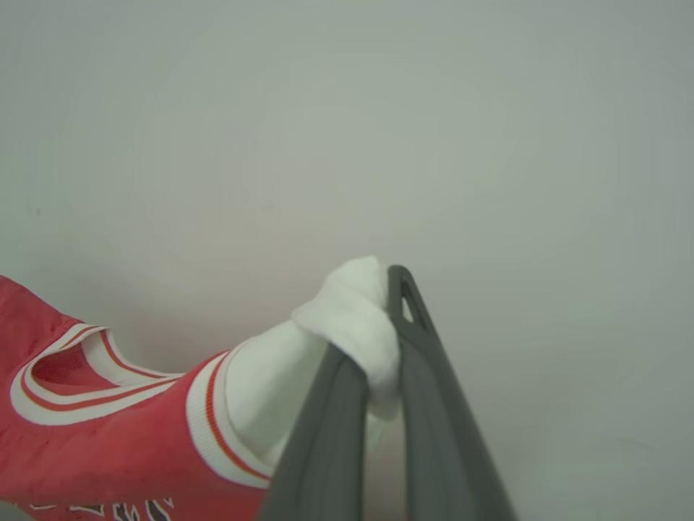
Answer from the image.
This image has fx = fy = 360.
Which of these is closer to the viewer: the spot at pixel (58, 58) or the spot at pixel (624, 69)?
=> spot at pixel (624, 69)
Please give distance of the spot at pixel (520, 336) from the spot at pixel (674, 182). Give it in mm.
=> 143
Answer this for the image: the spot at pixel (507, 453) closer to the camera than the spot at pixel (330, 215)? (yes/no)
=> no
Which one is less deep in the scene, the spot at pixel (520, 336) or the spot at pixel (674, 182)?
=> spot at pixel (674, 182)
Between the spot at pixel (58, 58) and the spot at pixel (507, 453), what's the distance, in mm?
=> 496
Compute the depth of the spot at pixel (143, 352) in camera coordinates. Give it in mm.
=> 379
